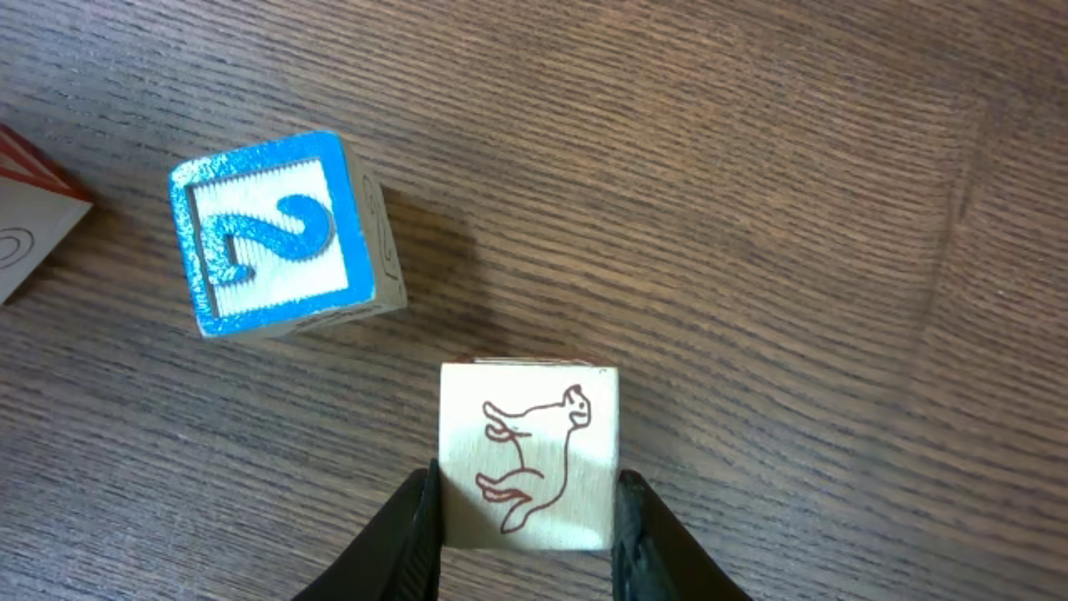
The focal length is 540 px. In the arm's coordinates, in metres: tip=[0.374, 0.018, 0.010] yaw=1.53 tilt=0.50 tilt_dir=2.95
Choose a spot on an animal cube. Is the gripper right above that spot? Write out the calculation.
Animal cube: at (526, 424)
Where the gripper would land: (527, 498)
Gap right in the image: about -0.001 m
Gap up in the image: about 0.014 m
Image right, in the arm's axes = (cos(yaw), sin(yaw)) = (cos(1.53), sin(1.53)) = (0.041, 0.999)
Image up, in the arm's axes = (-sin(yaw), cos(yaw)) = (-0.999, 0.041)
Move = gap right * image right + gap up * image up = -0.001 * (0.041, 0.999) + 0.014 * (-0.999, 0.041) = (-0.014, 0.000) m
Target = tip + move = (0.374, 0.018) + (-0.014, 0.000) = (0.360, 0.018) m
Distance to move = sqrt((-0.014)^2 + 0.000^2) = 0.014 m
Lined up (within 0.02 m)? 0.014 < 0.02, so yes
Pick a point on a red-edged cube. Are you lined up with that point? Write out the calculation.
Red-edged cube: at (25, 211)
Where the gripper would land: (527, 498)
Gap right in the image: about -0.094 m
Gap up in the image: about 0.051 m
Image right, in the arm's axes = (cos(yaw), sin(yaw)) = (cos(1.53), sin(1.53)) = (0.041, 0.999)
Image up, in the arm's axes = (-sin(yaw), cos(yaw)) = (-0.999, 0.041)
Move = gap right * image right + gap up * image up = -0.094 * (0.041, 0.999) + 0.051 * (-0.999, 0.041) = (-0.055, -0.092) m
Target = tip + move = (0.374, 0.018) + (-0.055, -0.092) = (0.319, -0.074) m
Distance to move = sqrt((-0.055)^2 + (-0.092)^2) = 0.107 m
Lined up (within 0.02 m)? 0.107 >= 0.02, so no
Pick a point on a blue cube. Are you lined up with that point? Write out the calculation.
Blue cube: at (274, 234)
Where the gripper would land: (527, 498)
Gap right in the image: about -0.042 m
Gap up in the image: about 0.044 m
Image right, in the arm's axes = (cos(yaw), sin(yaw)) = (cos(1.53), sin(1.53)) = (0.041, 0.999)
Image up, in the arm's axes = (-sin(yaw), cos(yaw)) = (-0.999, 0.041)
Move = gap right * image right + gap up * image up = -0.042 * (0.041, 0.999) + 0.044 * (-0.999, 0.041) = (-0.046, -0.040) m
Target = tip + move = (0.374, 0.018) + (-0.046, -0.040) = (0.328, -0.022) m
Distance to move = sqrt((-0.046)^2 + (-0.040)^2) = 0.061 m
Lined up (within 0.02 m)? 0.061 >= 0.02, so no
